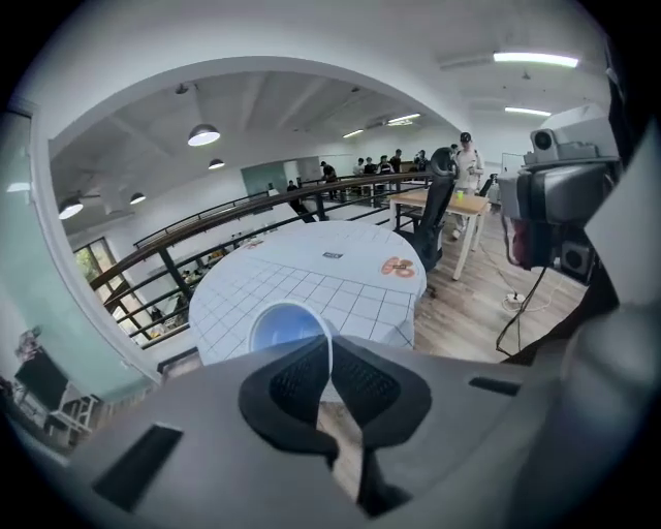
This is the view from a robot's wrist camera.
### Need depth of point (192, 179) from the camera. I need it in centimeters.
About 420.2 centimeters

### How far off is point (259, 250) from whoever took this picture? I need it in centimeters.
About 83.7 centimeters

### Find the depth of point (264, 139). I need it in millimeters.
About 4829 millimeters

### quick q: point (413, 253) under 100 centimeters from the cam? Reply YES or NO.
YES

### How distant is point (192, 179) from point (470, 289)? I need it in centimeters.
About 780.7 centimeters

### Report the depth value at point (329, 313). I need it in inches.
About 15.5 inches

